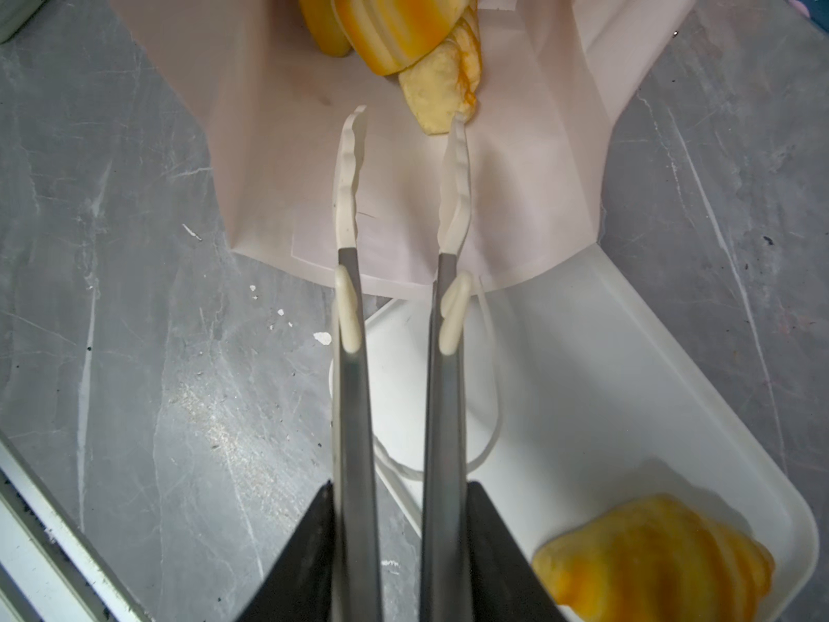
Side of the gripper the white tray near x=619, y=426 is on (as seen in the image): right
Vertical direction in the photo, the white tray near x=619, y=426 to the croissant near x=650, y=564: down.
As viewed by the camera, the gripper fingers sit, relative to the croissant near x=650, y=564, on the left.
